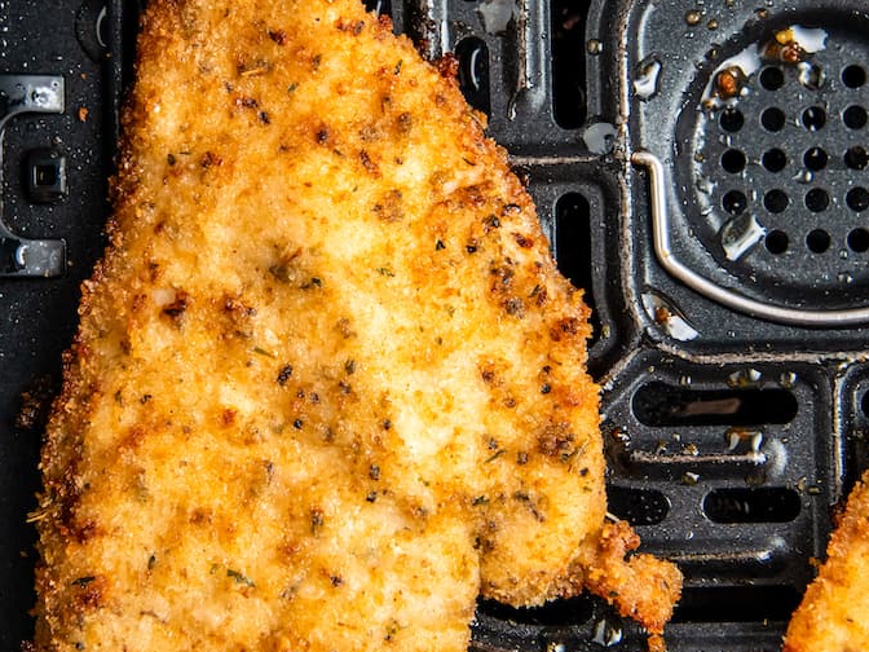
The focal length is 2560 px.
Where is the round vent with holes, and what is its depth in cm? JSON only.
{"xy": [819, 158], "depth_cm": 38.0}
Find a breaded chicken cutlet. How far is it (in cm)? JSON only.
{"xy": [305, 458], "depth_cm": 35.5}
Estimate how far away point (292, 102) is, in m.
0.36
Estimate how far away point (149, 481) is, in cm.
35.5
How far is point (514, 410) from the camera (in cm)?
36.1
